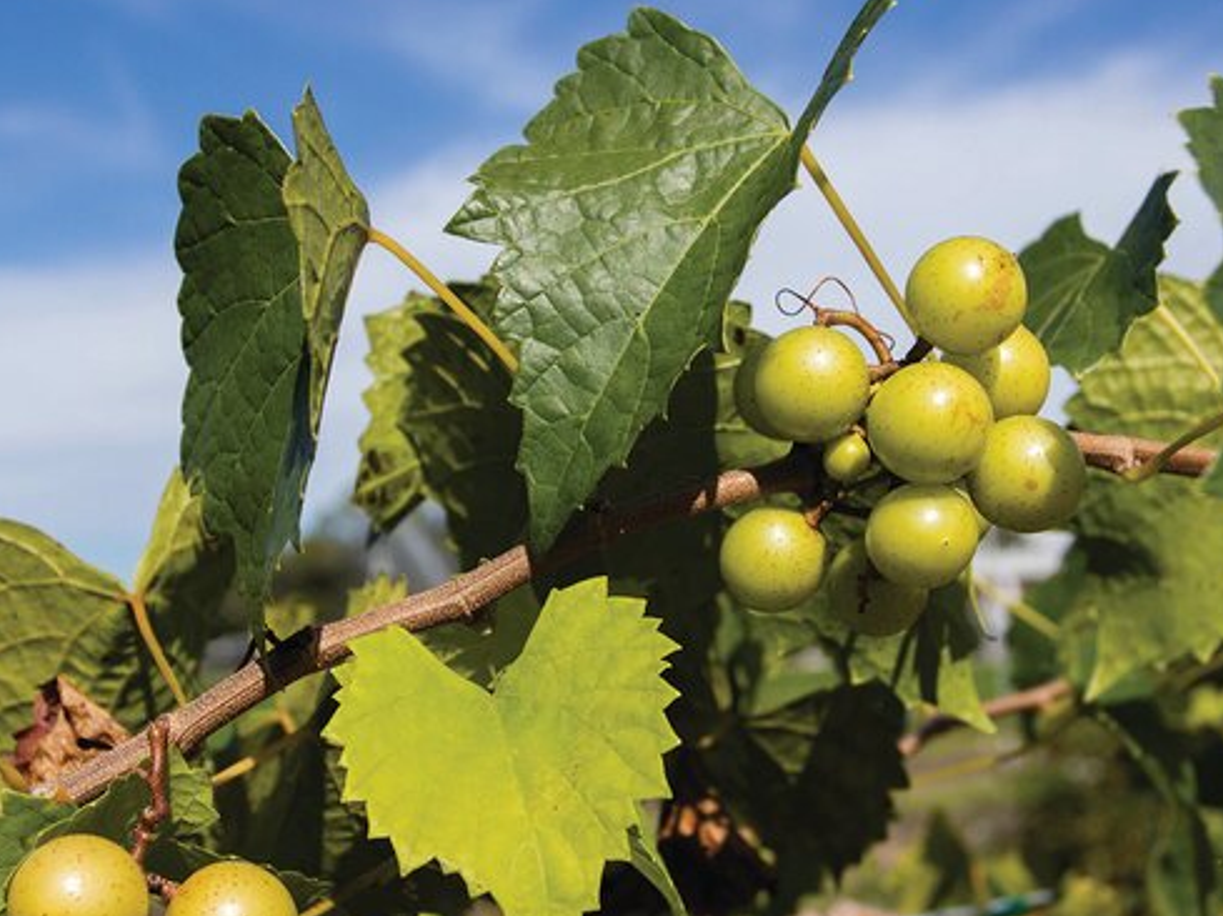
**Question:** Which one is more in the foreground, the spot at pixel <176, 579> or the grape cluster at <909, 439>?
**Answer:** the grape cluster at <909, 439>

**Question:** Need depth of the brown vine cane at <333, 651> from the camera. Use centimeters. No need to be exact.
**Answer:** 43 centimeters

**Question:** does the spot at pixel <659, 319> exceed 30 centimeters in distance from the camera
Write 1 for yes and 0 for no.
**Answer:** 1

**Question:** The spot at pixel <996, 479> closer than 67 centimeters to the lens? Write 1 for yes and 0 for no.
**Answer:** 1

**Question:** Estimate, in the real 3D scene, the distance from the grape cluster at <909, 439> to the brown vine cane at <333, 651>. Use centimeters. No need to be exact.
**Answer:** 11 centimeters

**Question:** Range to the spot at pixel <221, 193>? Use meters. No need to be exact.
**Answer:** 0.45 meters

